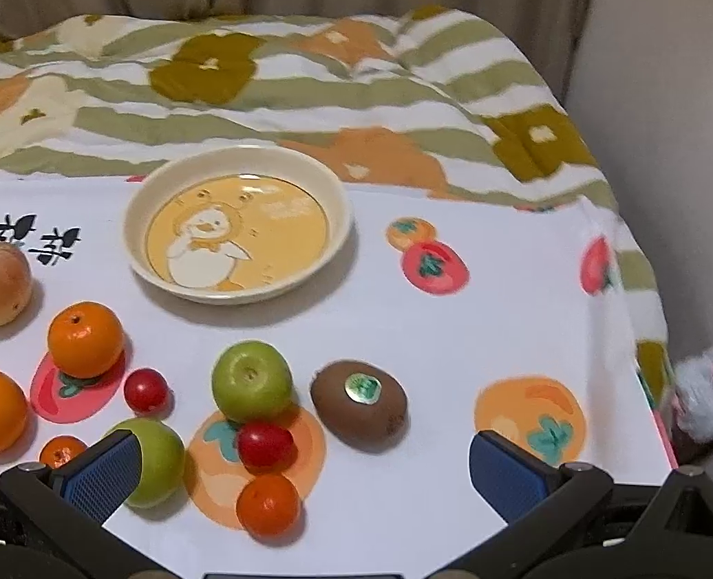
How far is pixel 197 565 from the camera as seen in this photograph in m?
0.262

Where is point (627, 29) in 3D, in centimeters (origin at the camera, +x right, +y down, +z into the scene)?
(67.2, -63.1, 100.3)

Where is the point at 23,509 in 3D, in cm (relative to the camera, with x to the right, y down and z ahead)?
(-5.4, 3.6, 6.5)

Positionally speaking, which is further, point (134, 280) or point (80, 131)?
point (80, 131)

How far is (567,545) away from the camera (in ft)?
0.227

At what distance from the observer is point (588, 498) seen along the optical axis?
3.07 inches

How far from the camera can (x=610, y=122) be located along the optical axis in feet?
3.780

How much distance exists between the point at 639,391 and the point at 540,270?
170 millimetres

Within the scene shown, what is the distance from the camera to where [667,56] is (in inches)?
34.01

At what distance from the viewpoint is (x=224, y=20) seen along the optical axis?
1.194 metres

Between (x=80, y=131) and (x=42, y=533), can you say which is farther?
(x=80, y=131)

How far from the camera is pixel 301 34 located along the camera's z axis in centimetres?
117.7

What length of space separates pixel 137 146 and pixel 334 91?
378 millimetres

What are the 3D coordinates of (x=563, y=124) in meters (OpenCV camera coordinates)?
(0.413, -0.324, 0.916)

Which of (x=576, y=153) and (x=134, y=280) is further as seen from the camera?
(x=576, y=153)

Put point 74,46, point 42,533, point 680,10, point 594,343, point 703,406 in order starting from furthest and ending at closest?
point 74,46, point 680,10, point 703,406, point 594,343, point 42,533

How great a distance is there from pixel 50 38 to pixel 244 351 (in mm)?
1439

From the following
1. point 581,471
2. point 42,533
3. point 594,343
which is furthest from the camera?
point 594,343

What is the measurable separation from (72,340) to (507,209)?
41.6cm

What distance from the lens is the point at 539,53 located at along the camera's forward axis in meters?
1.358

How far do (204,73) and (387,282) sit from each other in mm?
789

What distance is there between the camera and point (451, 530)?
0.961ft

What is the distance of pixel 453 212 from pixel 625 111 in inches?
34.94
